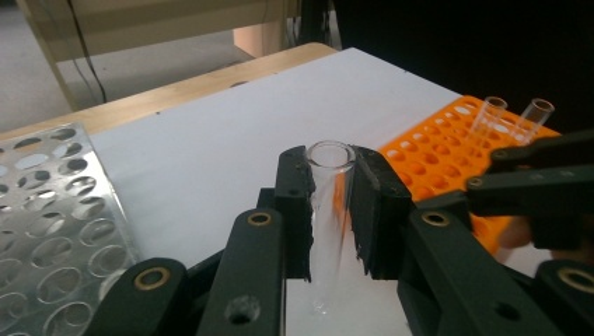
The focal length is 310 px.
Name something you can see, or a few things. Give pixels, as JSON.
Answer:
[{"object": "upright clear glass test tube", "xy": [329, 210]}]

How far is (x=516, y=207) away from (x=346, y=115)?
1.001ft

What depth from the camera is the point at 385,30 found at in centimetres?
122.8

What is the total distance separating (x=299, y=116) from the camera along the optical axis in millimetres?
416

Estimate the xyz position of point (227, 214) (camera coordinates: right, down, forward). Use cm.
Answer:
(-6.6, 4.4, 28.8)

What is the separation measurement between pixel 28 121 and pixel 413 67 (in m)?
1.806

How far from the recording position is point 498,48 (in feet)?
2.936

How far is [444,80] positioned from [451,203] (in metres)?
1.098

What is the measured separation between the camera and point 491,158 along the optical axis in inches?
6.05

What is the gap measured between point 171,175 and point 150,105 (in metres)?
0.185

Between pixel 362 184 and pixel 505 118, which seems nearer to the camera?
pixel 362 184

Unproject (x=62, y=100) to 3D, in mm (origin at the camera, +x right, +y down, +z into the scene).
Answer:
(-1273, -370, 1635)

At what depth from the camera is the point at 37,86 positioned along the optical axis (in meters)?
1.735

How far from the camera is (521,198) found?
0.431 feet

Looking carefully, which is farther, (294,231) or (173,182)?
(173,182)

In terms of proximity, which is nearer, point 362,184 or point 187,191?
point 362,184

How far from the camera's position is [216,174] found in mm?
326

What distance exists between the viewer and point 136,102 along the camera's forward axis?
45.3cm
